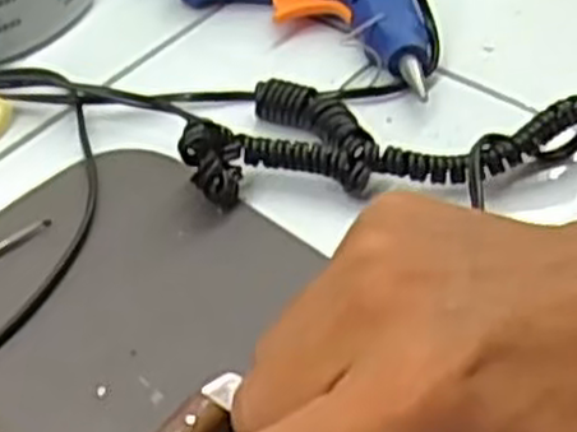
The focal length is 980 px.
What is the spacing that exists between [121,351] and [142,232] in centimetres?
5.5

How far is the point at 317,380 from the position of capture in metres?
0.258

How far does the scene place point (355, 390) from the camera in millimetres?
244

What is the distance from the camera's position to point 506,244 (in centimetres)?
27.9

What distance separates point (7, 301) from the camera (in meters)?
0.341

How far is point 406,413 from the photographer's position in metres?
0.235

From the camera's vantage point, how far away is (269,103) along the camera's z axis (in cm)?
41.2

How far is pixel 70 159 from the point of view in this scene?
0.395 m

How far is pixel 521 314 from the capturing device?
252mm

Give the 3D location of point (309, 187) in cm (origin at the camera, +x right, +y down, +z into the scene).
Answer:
(0.8, -1.2, 38.8)

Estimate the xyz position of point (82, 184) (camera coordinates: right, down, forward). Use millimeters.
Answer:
(-81, -13, 382)

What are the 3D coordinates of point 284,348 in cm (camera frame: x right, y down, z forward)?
(-0.2, 3.6, 27.6)

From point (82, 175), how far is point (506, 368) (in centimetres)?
20.2

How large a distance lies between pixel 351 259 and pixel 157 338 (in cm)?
9.2

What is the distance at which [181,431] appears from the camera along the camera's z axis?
0.294 metres
